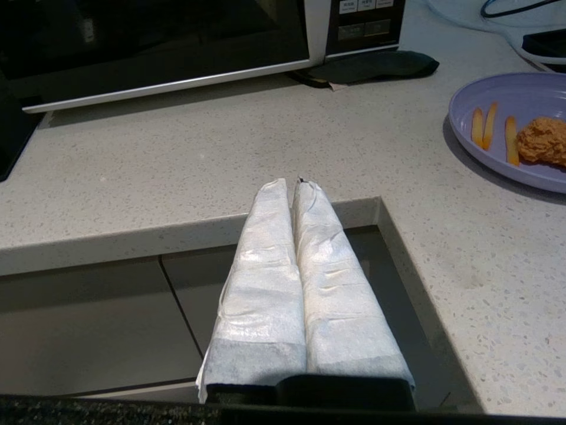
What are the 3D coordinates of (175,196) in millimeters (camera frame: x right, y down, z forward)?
(-108, -15, 369)

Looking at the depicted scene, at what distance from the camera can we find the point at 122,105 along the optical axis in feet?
1.614

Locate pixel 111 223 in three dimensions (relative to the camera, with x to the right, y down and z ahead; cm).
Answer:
(-16.5, 1.1, 35.1)

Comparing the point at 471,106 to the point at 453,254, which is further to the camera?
the point at 471,106

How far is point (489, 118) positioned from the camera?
0.401 metres

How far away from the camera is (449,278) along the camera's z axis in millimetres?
288

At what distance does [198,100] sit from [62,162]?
0.186m

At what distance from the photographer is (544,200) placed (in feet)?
1.099

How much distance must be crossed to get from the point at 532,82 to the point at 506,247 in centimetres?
22.9

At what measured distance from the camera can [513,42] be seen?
531 millimetres

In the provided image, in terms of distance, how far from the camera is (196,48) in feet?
1.442

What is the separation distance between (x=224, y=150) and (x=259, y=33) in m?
0.151

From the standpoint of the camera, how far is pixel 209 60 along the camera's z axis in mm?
454

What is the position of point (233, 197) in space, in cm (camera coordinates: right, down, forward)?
(-4.9, -1.4, 36.2)

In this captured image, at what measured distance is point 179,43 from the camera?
432 millimetres

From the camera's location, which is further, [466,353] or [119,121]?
[119,121]

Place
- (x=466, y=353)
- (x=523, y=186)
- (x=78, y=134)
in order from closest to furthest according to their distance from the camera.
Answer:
1. (x=466, y=353)
2. (x=523, y=186)
3. (x=78, y=134)

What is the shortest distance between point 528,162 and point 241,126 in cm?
29.4

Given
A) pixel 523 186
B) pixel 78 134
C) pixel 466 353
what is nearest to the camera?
pixel 466 353

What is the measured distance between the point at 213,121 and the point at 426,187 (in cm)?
25.6

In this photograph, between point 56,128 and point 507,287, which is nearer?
point 507,287

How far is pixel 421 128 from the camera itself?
41.3cm

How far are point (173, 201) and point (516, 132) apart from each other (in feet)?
1.130
